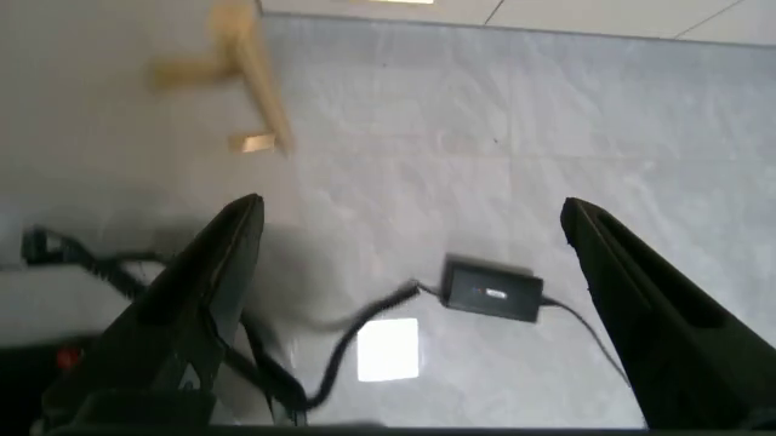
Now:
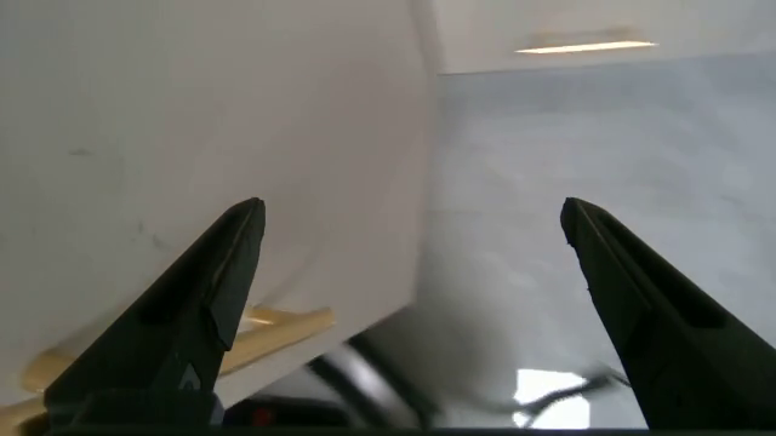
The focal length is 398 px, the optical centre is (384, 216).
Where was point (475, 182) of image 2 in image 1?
[302, 125]
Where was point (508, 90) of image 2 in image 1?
[331, 40]
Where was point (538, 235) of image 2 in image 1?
[359, 173]
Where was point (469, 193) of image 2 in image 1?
[297, 135]
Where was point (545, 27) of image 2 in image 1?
out of view
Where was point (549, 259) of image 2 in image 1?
[368, 194]
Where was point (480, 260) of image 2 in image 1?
[308, 198]
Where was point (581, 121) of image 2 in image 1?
[393, 74]
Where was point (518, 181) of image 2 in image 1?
[340, 124]
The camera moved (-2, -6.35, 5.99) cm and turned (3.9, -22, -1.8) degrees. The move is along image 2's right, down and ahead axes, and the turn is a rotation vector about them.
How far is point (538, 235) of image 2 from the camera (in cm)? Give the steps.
Same point in image 1: (359, 173)
Lens distortion: small
With the camera's turn undone = (359, 173) rotated by (-3.9, 22, 1.8) degrees = (517, 201)
Disparity in y = 201 − 235 = -34 px
Pixels from centre = 201 − 216 = -15 px
Depth = (focal length × move down − pixels from centre × move ahead) / disparity = (398 × (-6.35) − (-15) × 5.99) / (-34) = (-2527.3 − (-89.85)) / (-34) = -2437.45 / (-34) = 71.7 cm
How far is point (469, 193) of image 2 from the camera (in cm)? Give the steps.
Same point in image 1: (297, 135)
Lens distortion: small
With the camera's turn undone = (297, 135) rotated by (-3.9, 22, 1.8) degrees = (454, 163)
Disparity in y = 163 − 193 = -30 px
Pixels from centre = 163 − 216 = -53 px
Depth = (focal length × move down − pixels from centre × move ahead) / disparity = (398 × (-6.35) − (-53) × 5.99) / (-30) = (-2527.3 − (-317.47)) / (-30) = -2209.83 / (-30) = 73.7 cm
